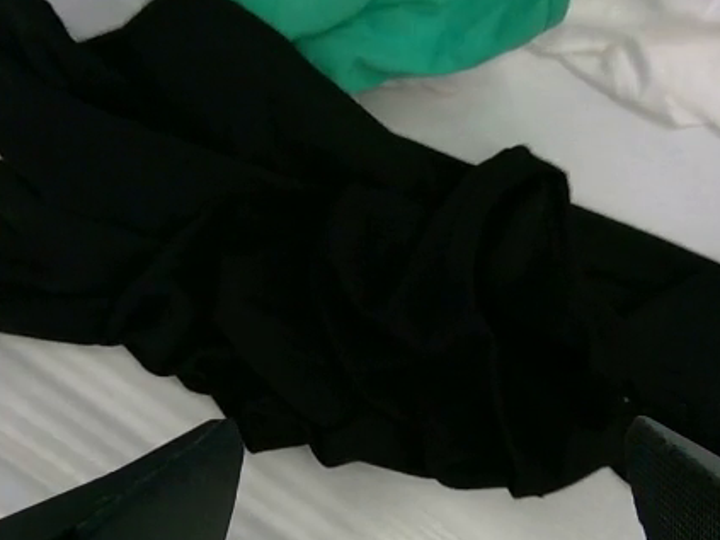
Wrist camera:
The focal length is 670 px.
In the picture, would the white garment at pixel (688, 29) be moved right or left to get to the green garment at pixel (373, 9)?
left

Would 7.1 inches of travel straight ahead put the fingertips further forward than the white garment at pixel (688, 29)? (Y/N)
N

